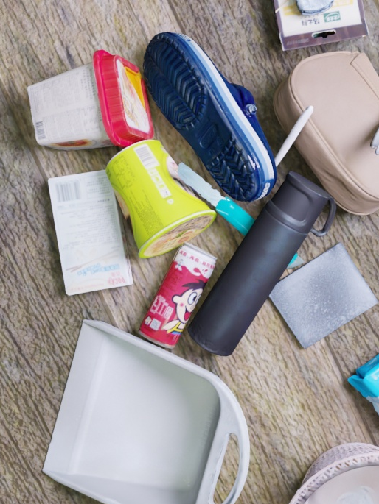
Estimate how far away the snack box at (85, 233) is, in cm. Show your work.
Opposite edges: (78, 173), (98, 290)
Actual span across the line of sight: about 15.8 cm
Apparent span = sqrt((98 - 78)^2 + (290 - 173)^2) = 119 px
Focal length: about 680 px
Depth = focal length * actual span / apparent span = 680 * 15.8 / 119 = 90.3 cm
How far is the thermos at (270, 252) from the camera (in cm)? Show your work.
Opposite edges: (320, 186), (205, 350)
Actual span across the line of sight: about 25.1 cm
Apparent span = sqrt((320 - 205)^2 + (350 - 186)^2) = 200 px
Depth = focal length * actual span / apparent span = 680 * 25.1 / 200 = 85.3 cm
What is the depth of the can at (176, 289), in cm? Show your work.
Opposite edges: (201, 249), (154, 343)
Actual span across the line of sight: about 13.7 cm
Apparent span = sqrt((201 - 154)^2 + (343 - 249)^2) = 105 px
Depth = focal length * actual span / apparent span = 680 * 13.7 / 105 = 88.7 cm
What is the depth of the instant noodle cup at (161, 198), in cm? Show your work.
Opposite edges: (132, 144), (183, 243)
Actual span across the line of sight: about 14.2 cm
Apparent span = sqrt((183 - 132)^2 + (243 - 144)^2) = 111 px
Depth = focal length * actual span / apparent span = 680 * 14.2 / 111 = 87.0 cm
